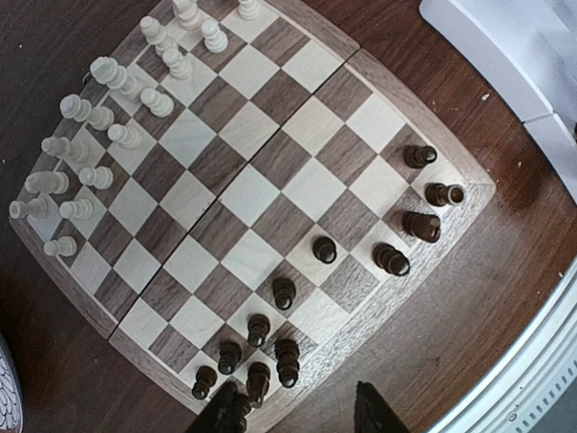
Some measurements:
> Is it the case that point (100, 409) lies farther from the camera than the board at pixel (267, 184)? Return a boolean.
True
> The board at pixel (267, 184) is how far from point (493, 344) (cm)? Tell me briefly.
The Euclidean distance from point (493, 344) to the board at pixel (267, 184) measures 24.2cm.
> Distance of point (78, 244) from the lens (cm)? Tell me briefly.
Looking through the camera, point (78, 244) is about 21.0cm away.
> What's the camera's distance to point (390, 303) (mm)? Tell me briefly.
In camera coordinates, point (390, 303) has a depth of 209mm.
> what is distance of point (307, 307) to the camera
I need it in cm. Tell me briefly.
Looking through the camera, point (307, 307) is about 21.0cm away.
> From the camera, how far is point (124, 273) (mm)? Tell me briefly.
The camera sees point (124, 273) at a depth of 210mm.
